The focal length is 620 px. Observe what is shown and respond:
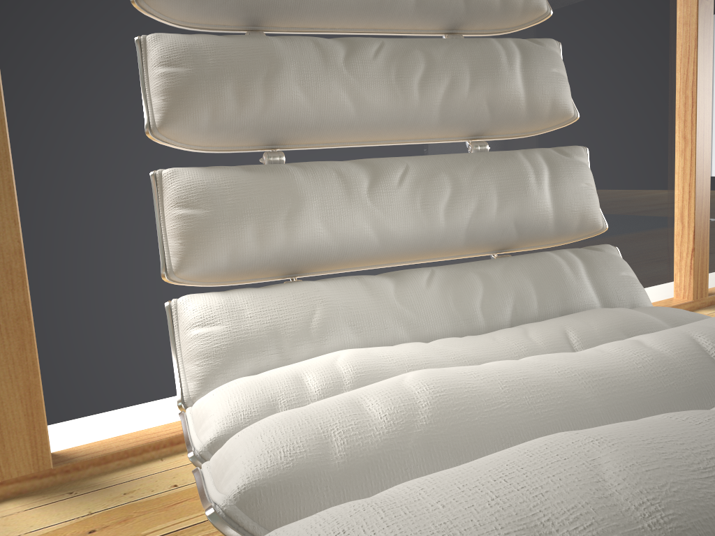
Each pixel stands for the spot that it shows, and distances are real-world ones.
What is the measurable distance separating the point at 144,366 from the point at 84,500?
0.78ft

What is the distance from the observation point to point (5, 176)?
3.21ft

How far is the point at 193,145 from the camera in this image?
2.31 ft

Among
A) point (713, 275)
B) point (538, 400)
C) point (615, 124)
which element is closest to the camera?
point (538, 400)

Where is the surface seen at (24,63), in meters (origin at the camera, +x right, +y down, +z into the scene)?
(-0.54, -0.30, 0.99)

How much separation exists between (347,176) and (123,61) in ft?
1.97

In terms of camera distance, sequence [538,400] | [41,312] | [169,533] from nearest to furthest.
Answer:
[538,400], [169,533], [41,312]

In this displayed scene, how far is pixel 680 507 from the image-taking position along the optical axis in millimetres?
208

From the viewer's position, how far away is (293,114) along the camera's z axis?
0.70m

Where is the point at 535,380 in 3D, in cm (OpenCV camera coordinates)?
(11, 8, 39)

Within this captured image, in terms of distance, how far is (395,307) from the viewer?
63cm

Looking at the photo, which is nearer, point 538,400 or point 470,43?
point 538,400

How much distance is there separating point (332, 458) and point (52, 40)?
0.95 m

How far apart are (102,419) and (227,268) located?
621 millimetres

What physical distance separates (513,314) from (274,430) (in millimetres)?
386

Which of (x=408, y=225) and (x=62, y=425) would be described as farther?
(x=62, y=425)

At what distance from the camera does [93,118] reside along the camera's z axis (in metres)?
1.05

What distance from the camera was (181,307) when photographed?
0.61 meters

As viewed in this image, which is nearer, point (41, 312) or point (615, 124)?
point (41, 312)

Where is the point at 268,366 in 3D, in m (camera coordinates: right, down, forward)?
(-0.08, 0.11, 0.58)

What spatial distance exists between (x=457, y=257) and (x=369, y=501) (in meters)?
0.58

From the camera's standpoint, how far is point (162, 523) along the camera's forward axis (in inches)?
36.3

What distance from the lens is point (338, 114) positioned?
72 centimetres
